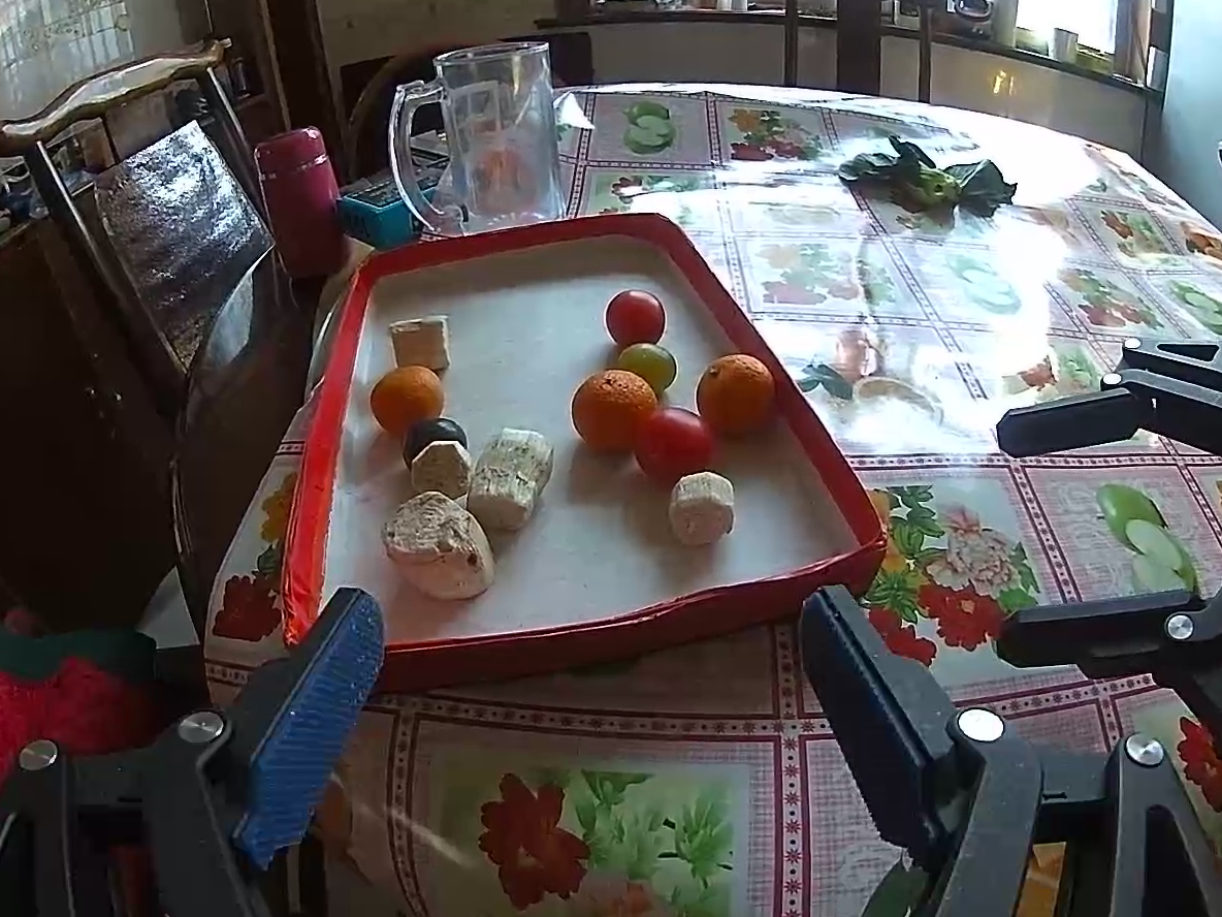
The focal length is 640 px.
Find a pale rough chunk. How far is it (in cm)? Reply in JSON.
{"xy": [439, 545], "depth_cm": 20.9}
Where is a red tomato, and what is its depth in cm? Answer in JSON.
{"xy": [674, 442], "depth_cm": 24.4}
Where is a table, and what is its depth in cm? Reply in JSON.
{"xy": [984, 285], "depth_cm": 38.0}
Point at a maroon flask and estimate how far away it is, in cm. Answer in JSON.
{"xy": [299, 199], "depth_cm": 48.7}
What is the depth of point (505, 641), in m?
0.175
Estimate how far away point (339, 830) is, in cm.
18.2
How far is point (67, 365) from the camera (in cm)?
82.7
